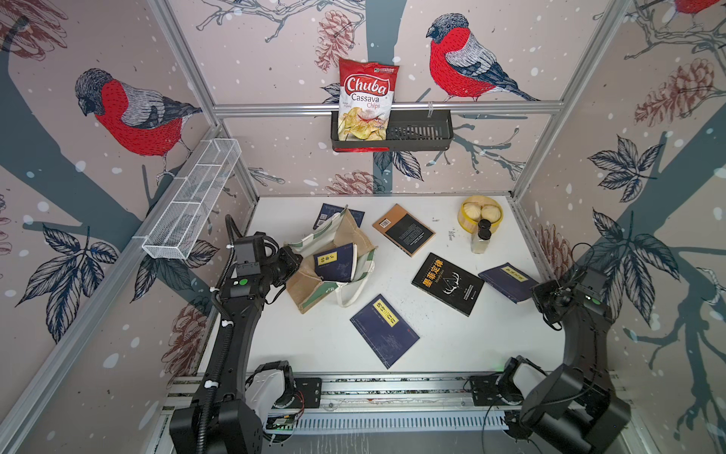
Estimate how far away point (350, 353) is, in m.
0.82
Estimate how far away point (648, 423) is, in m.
0.70
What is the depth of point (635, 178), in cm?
69.0
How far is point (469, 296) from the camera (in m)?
0.91
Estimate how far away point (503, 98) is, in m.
0.95
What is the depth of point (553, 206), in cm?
111.9
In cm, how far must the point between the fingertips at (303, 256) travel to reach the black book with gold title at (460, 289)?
53.1
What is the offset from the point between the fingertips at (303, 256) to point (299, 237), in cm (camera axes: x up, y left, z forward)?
5.8, 0.4, -2.3
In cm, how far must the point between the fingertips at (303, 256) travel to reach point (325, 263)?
16.8
